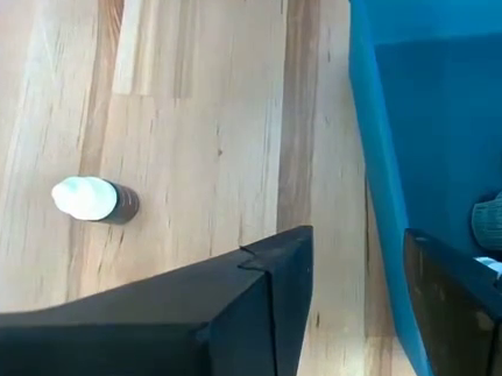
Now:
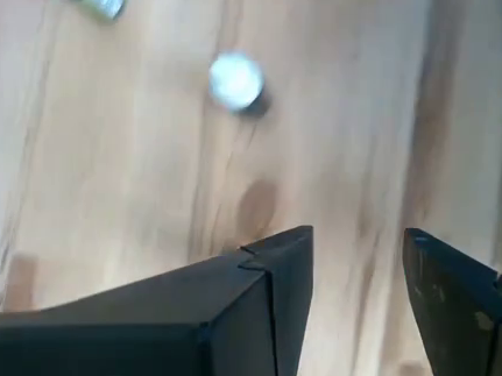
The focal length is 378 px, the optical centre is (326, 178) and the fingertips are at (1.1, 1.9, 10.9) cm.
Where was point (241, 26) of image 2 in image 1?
[107, 134]
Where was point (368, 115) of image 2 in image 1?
[236, 204]
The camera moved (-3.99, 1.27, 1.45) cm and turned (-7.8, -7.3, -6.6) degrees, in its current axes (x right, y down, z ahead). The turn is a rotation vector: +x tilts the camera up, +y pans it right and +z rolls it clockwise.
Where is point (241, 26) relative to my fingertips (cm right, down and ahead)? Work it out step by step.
Match in image 1: (107, 134)
Lens distortion: small
Without the rotation = (107, 134) rotated by (7.8, 7.3, 6.6) degrees = (171, 63)
Shift in x = 171 − 241 = -70 px
Pixels from centre = 171 − 326 = -155 px
Depth = (focal length × move right − pixels from centre × move ahead) / shift = (378 × (-3.99) − (-155) × 1.45) / (-70) = (-1508.22 − (-224.75)) / (-70) = -1283.47 / (-70) = 18.3 cm
Right of the camera = (x − centre x) × depth / focal length = (241 − 326) × 18.3 / 378 = -4.1 cm
Down from the camera = (y − centre y) × depth / focal length = (26 − 178) × 18.3 / 378 = -7.4 cm
From the fingertips = (right, down, depth) − fingertips = (-4.1, -7.4, 18.3) − (1.1, 1.9, 10.9) = (-5.2, -9.3, 7.4) cm
Between the fingers? no
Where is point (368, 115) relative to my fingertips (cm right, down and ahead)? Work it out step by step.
Match in image 1: (236, 204)
Lens distortion: small
Without the rotation = (236, 204) rotated by (7.8, 7.3, 6.6) degrees = (286, 145)
Shift in x = 286 − 368 = -82 px
Pixels from centre = 286 − 326 = -40 px
Depth = (focal length × move right − pixels from centre × move ahead) / shift = (378 × (-3.99) − (-40) × 1.45) / (-82) = (-1508.22 − (-58)) / (-82) = -1450.22 / (-82) = 17.7 cm
Right of the camera = (x − centre x) × depth / focal length = (368 − 326) × 17.7 / 378 = 2.0 cm
Down from the camera = (y − centre y) × depth / focal length = (115 − 178) × 17.7 / 378 = -2.9 cm
From the fingertips = (right, down, depth) − fingertips = (2.0, -2.9, 17.7) − (1.1, 1.9, 10.9) = (0.9, -4.8, 6.8) cm
Between the fingers? no
